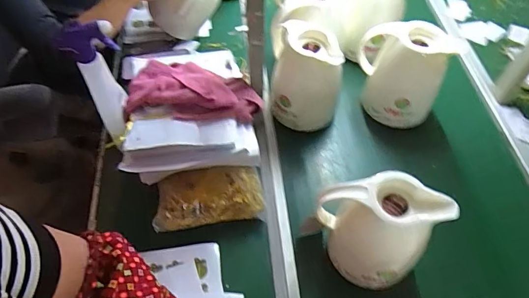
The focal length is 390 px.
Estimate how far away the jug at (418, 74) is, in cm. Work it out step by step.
Edge pixels: (357, 51), (465, 50)
Real size ≈ 20.5 cm
Size in pixels = √((465 − 357)² + (51 − 50)²) = 108 px
Depth = focal length × real size / size in pixels = 390 × 20.5 / 108 = 74.0 cm
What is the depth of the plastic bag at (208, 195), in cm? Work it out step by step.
Edge pixels: (151, 223), (264, 205)
Real size ≈ 19.3 cm
Size in pixels = √((264 − 151)² + (223 − 205)²) = 114 px
Depth = focal length × real size / size in pixels = 390 × 19.3 / 114 = 66.0 cm
